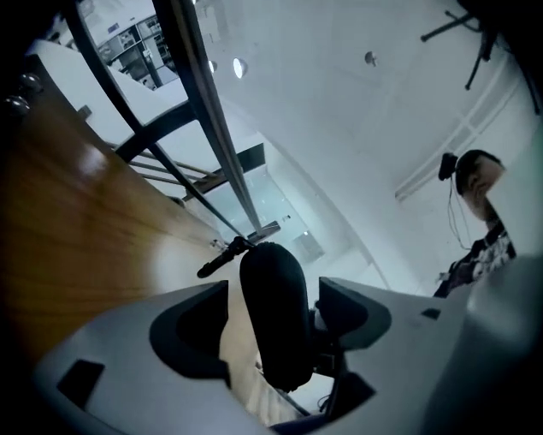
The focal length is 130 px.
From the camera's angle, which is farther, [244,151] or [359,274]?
[244,151]

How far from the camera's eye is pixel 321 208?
3.736 metres

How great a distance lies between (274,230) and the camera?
180.6 cm

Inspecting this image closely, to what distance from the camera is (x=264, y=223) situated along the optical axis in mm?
3773

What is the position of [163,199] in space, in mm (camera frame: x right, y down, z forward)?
(-338, -55, 337)

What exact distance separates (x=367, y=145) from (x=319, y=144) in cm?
98.4

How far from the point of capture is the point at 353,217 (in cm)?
173.1

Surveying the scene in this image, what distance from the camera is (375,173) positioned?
2.017 metres

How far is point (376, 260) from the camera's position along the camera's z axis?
148.1 centimetres

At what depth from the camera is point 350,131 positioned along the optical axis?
7.086ft

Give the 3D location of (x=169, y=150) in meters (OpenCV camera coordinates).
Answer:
(-1.389, -0.912, 1.377)

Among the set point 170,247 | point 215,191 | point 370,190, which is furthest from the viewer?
point 215,191

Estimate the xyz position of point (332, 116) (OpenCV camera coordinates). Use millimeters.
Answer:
(1370, -2287, 2319)

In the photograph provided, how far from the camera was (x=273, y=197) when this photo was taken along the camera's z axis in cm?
406.5

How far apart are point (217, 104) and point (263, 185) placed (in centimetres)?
401.0

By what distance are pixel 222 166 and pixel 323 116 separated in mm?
3321

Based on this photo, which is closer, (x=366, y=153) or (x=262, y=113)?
(x=366, y=153)

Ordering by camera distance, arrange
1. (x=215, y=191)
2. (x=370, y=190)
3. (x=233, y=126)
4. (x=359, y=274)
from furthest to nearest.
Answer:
(x=215, y=191) > (x=233, y=126) > (x=370, y=190) > (x=359, y=274)

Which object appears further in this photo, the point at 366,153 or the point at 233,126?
the point at 233,126

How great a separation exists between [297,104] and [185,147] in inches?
123.66

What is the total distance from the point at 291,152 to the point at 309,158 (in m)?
0.363

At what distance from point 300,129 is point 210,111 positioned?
282.4 centimetres

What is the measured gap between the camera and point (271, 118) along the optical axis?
2.668 metres
